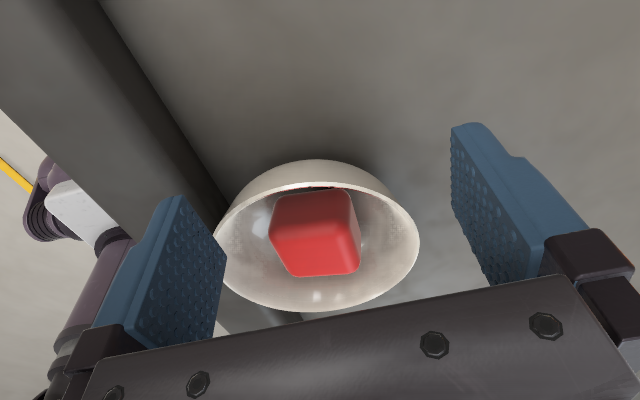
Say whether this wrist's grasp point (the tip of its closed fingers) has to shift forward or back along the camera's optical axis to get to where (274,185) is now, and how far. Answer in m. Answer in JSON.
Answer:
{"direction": "forward", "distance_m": 0.020}

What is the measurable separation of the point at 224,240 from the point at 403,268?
101 mm

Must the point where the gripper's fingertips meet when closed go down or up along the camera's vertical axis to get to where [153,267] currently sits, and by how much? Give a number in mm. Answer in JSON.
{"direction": "down", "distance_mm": 19}

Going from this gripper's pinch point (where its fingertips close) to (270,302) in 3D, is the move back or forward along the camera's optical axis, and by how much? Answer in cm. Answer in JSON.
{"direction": "forward", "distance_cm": 8.3}

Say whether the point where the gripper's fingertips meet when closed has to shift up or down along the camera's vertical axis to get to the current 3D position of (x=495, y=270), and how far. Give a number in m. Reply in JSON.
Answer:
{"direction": "down", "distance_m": 0.020}

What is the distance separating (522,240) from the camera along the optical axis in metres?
0.077

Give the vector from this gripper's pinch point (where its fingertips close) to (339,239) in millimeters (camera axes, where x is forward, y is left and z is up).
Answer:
(41, -8, -20)

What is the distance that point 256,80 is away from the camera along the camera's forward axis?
6.36 inches

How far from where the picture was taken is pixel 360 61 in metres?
0.158

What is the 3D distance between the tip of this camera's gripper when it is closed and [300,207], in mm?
54

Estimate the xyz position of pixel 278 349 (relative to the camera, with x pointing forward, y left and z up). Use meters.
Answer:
(0.065, 0.008, -0.028)

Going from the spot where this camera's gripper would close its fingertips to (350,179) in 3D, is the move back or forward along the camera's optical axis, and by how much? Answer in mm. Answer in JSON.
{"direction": "forward", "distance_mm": 23}

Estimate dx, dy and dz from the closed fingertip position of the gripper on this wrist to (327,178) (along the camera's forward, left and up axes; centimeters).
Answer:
(1.9, -0.2, 1.0)

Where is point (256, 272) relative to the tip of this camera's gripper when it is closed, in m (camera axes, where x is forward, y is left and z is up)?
(0.084, 0.041, -0.045)

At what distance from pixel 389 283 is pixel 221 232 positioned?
10.3 centimetres

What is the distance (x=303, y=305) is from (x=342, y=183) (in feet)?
0.348

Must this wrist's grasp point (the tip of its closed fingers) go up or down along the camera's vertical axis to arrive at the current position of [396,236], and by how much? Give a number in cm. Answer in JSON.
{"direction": "down", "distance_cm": 2.1}

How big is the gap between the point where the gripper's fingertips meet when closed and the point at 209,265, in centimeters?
5.0

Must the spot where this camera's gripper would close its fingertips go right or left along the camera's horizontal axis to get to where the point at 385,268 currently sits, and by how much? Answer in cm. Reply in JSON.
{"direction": "right", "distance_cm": 3.9}

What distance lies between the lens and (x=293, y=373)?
0.199 feet
